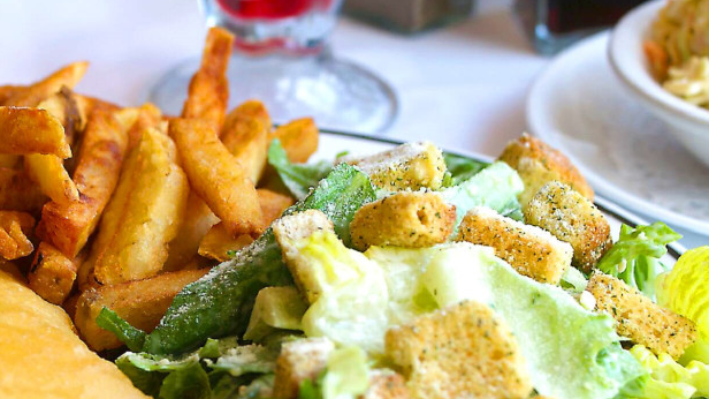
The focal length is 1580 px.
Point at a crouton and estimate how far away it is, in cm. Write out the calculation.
Pixel: (458, 363)
Endpoints: (386, 345), (532, 385)
Apparent size = sqrt((532 - 386)^2 + (385 - 345)^2) = 151 px
Actual size ≈ 2.8 cm
Depth = focal length * actual size / apparent size = 1580 * 2.8 / 151 = 29.3 cm
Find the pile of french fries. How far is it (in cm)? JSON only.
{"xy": [50, 189], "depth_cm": 34.9}
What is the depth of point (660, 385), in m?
0.316
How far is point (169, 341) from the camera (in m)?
0.331
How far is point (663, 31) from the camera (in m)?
0.474
